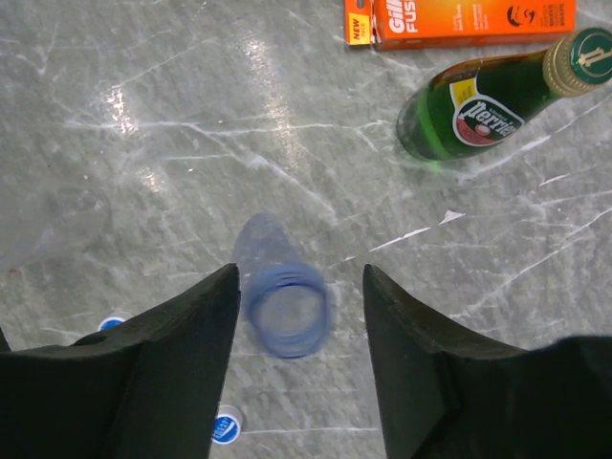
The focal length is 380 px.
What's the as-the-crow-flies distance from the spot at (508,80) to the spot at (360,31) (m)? about 0.163 metres
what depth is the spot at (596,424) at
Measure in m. about 0.031 metres
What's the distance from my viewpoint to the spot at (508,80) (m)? about 0.206 metres
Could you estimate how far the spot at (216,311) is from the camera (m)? about 0.117 metres
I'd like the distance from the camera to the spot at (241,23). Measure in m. about 0.327 metres
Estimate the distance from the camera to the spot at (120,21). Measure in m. about 0.318 metres
